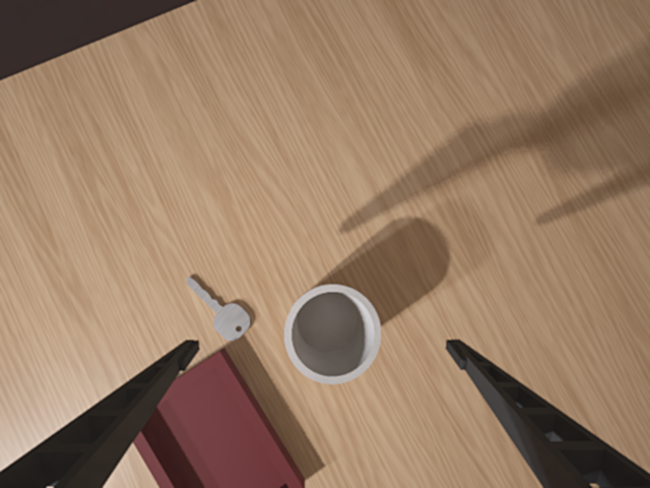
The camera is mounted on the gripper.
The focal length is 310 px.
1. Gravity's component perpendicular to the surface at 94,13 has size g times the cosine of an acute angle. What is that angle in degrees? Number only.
90
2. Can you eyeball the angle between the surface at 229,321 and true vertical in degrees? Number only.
90
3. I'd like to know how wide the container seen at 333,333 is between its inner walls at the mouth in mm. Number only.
43
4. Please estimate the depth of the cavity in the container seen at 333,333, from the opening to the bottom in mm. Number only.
44
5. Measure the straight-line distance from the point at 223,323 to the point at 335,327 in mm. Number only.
72
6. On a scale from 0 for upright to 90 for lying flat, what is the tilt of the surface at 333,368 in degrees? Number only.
1
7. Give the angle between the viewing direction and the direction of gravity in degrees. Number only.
7
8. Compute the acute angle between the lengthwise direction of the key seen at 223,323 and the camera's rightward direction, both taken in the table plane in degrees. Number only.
44
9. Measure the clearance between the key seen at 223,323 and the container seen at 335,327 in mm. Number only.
27
